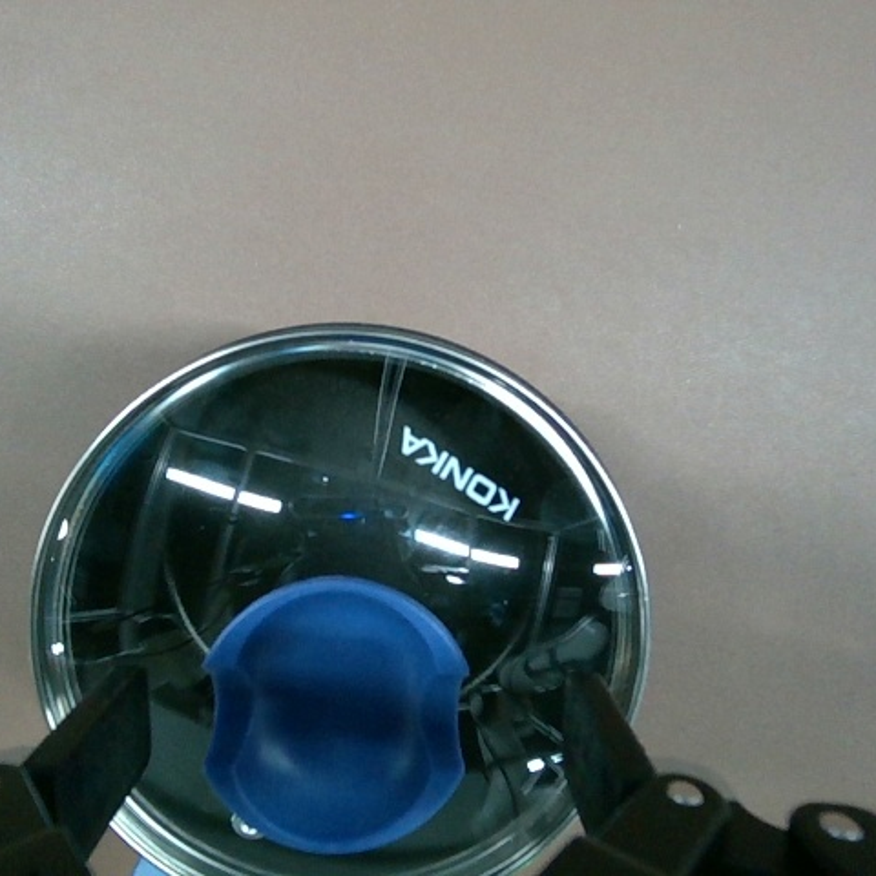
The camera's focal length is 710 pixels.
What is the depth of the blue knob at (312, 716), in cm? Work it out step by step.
Real size ≈ 5.1 cm
Edges: (214, 716), (458, 716)
Size in the image = 458 - 214 = 244 px
Distance = focal length × real size / size in the image = 710 × 5.1 / 244 = 14.8 cm
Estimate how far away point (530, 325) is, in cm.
27.2
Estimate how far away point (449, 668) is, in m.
0.144
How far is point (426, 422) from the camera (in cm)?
19.0
